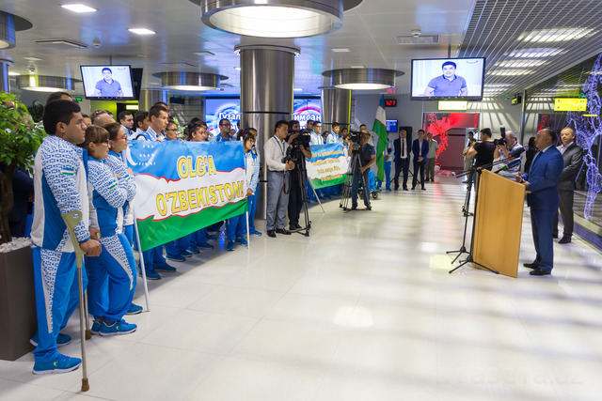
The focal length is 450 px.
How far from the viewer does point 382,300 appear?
4.24 metres

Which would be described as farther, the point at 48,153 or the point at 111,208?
the point at 111,208

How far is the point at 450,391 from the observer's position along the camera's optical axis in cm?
270

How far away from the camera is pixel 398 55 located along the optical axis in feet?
32.4

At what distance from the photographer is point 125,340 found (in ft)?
10.9

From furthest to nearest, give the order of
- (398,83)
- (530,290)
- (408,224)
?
(398,83), (408,224), (530,290)

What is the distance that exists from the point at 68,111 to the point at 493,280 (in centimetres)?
443

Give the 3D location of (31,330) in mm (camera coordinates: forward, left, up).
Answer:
(3072, 1856, -894)

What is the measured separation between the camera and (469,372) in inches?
115

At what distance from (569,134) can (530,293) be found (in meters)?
3.49

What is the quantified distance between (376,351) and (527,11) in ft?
18.4

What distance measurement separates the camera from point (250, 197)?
6527 mm

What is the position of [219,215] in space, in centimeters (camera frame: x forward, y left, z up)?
(540, 99, -18)

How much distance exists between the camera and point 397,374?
289cm

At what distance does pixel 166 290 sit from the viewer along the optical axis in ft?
14.4

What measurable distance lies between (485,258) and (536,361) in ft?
7.80

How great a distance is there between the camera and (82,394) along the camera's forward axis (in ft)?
8.46

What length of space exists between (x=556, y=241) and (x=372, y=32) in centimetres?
461

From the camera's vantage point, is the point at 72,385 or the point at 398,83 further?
the point at 398,83

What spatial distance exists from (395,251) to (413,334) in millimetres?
2686

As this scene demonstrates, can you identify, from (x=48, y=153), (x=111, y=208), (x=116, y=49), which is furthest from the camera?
(x=116, y=49)

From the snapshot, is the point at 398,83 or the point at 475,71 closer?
the point at 475,71

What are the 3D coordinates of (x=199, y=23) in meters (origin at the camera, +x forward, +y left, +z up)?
(7.32, 1.66, 2.92)
